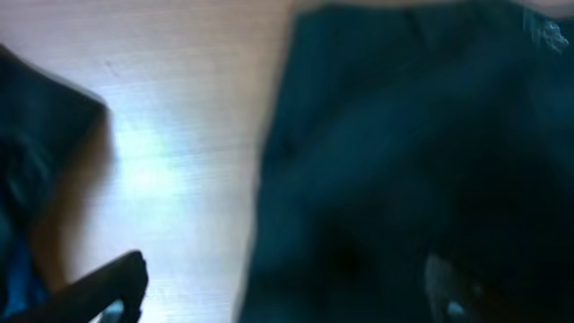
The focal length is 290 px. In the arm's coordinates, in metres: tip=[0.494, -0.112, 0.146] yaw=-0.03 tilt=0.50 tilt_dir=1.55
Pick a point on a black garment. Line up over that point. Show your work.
Black garment: at (417, 167)
Going straight down, the gripper lands at: (286, 209)
Error right in the picture: about 0.112 m
Error up in the picture: about 0.036 m
Picture right, in the arm's axes = (cos(yaw), sin(yaw)) = (cos(-0.03), sin(-0.03)) = (1.000, -0.030)
Picture up, in the arm's axes = (-sin(yaw), cos(yaw)) = (0.030, 1.000)
Move = error right * picture right + error up * picture up = 0.112 * (1.000, -0.030) + 0.036 * (0.030, 1.000) = (0.113, 0.033) m
Goal = tip + move = (0.494, -0.112) + (0.113, 0.033) = (0.607, -0.079) m
Length of the move = sqrt(0.113^2 + 0.033^2) = 0.118 m
Already lined up (within 0.02 m)? 0.118 >= 0.02, so no
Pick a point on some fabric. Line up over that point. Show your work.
Fabric: at (50, 115)
Going straight down, the gripper lands at: (286, 209)
Error right in the picture: about -0.184 m
Error up in the picture: about 0.073 m
Picture right, in the arm's axes = (cos(yaw), sin(yaw)) = (cos(-0.03), sin(-0.03)) = (1.000, -0.030)
Picture up, in the arm's axes = (-sin(yaw), cos(yaw)) = (0.030, 1.000)
Move = error right * picture right + error up * picture up = -0.184 * (1.000, -0.030) + 0.073 * (0.030, 1.000) = (-0.182, 0.079) m
Goal = tip + move = (0.494, -0.112) + (-0.182, 0.079) = (0.312, -0.033) m
Length of the move = sqrt((-0.182)^2 + 0.079^2) = 0.198 m
Already lined up (within 0.02 m)? 0.198 >= 0.02, so no
